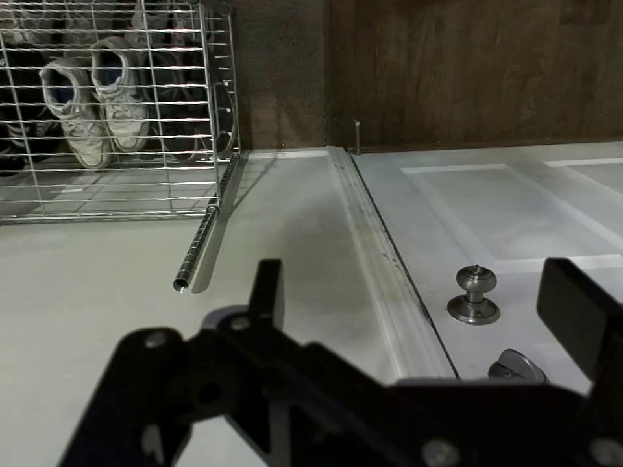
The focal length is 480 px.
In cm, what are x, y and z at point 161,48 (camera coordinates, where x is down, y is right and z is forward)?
(-40.0, -32.5, 104.3)

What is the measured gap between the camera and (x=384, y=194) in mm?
1063

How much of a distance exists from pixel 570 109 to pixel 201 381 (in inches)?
60.89

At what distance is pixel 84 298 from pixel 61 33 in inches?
29.65

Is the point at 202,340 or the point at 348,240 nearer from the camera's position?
the point at 202,340

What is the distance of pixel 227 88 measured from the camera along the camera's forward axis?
48.06 inches

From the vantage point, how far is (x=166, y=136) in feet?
3.884

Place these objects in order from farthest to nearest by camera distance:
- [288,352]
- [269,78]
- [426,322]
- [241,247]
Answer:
[269,78]
[241,247]
[426,322]
[288,352]

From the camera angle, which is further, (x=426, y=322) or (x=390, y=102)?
(x=390, y=102)

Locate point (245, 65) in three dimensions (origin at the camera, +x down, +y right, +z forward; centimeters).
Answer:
(-46.7, -18.3, 133.2)

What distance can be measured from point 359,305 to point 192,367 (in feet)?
1.840

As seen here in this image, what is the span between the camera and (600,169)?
1.156 metres

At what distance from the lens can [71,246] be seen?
2.840ft

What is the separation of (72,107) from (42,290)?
2.014 feet

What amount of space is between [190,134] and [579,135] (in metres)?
1.128

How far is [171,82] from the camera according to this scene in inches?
44.40

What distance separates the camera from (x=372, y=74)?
1.345 meters

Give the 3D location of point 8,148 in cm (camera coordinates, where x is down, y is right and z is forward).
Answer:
(-20.6, -73.0, 117.5)

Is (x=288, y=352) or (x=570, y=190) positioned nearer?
(x=288, y=352)

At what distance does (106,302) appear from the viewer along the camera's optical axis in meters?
0.688

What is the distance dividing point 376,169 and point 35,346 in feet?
2.832

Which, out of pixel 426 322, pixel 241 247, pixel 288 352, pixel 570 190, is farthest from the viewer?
pixel 570 190

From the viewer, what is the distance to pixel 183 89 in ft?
3.758
